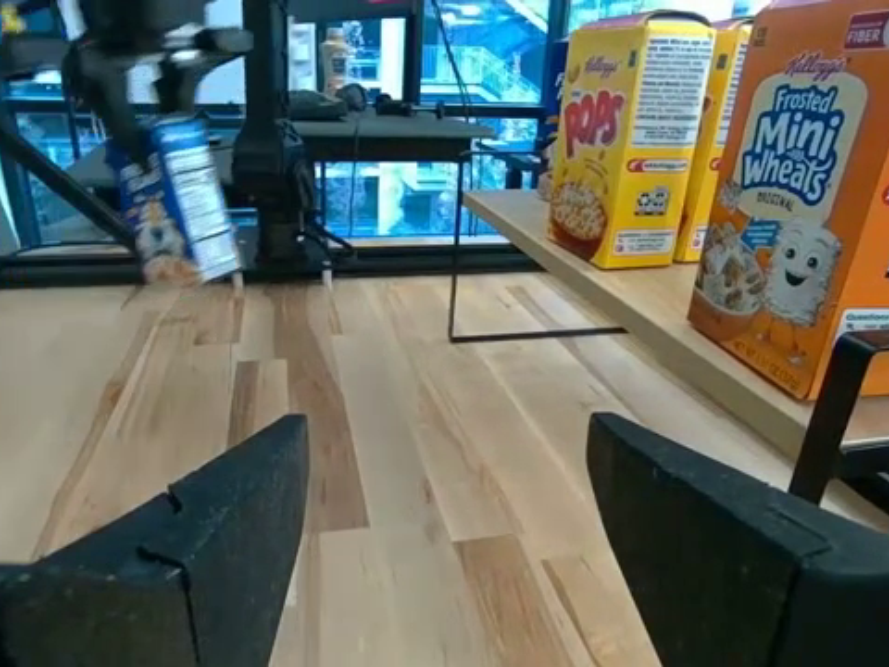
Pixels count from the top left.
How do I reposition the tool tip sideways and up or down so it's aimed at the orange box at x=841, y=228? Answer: Right 12.4 cm, up 2.2 cm
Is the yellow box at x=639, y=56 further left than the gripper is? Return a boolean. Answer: False
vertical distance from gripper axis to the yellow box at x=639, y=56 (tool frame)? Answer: Up 7.9 cm
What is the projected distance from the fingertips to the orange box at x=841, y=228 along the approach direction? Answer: 8.4 cm
